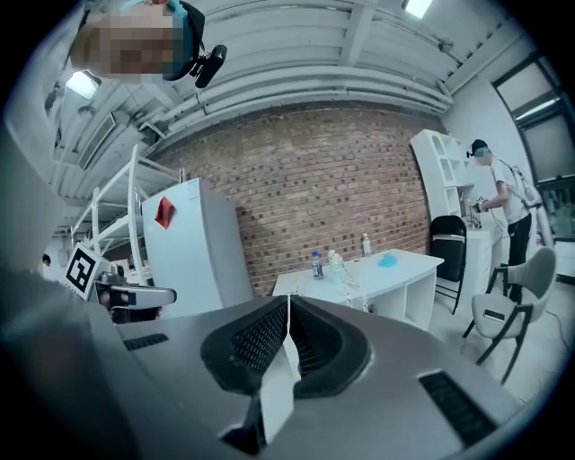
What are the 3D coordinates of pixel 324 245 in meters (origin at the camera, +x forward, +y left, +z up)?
(1.230, -0.332, -0.140)

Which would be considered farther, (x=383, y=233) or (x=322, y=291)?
(x=383, y=233)

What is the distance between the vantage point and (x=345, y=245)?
1.23 m

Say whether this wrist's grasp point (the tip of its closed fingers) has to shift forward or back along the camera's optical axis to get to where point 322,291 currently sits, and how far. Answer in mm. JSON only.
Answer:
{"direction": "forward", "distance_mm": 666}

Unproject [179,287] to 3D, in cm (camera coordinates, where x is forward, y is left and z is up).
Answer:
(64.3, 65.1, -34.1)

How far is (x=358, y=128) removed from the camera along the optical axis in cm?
119.3

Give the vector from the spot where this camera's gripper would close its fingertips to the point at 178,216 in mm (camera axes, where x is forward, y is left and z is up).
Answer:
(529, 611, 135)

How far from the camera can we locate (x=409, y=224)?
3.933ft

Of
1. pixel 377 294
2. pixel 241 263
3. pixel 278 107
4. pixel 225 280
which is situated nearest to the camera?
pixel 377 294

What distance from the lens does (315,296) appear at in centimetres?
73.4

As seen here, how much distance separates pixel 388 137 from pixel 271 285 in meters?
2.07

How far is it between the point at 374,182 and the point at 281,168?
938 mm

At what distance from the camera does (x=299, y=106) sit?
120.9cm

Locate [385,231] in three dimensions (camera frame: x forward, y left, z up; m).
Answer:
(1.210, -0.984, -0.007)

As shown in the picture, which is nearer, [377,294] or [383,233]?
[377,294]

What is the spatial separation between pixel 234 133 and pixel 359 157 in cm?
135.7

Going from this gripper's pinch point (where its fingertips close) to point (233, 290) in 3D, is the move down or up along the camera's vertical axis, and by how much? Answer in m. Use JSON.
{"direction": "down", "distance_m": 0.345}

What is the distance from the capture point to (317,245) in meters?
1.23

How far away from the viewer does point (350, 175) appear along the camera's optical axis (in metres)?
1.21

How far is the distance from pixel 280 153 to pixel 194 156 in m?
1.00

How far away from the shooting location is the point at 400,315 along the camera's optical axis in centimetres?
71.7

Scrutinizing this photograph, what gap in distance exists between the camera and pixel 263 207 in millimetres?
1239

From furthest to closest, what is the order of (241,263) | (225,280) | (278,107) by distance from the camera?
(278,107)
(241,263)
(225,280)

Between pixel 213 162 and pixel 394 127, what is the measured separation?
2.17 meters

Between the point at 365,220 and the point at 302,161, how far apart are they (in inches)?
32.89

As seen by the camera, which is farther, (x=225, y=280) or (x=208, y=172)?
(x=208, y=172)

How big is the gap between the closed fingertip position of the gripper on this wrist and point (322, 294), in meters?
0.73
